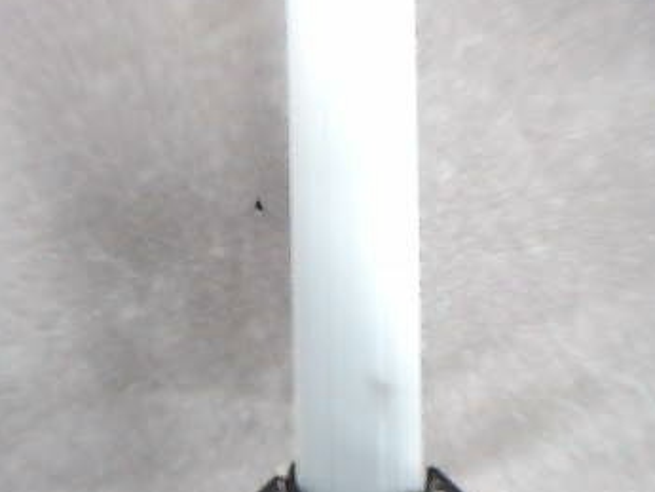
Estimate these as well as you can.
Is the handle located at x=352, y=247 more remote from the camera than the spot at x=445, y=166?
no
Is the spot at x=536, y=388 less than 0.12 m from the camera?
no
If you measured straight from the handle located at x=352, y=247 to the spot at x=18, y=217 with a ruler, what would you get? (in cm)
19.7 cm
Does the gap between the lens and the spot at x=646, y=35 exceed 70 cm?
no
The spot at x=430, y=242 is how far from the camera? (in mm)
290 mm
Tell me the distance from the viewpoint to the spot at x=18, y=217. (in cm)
28.3 cm
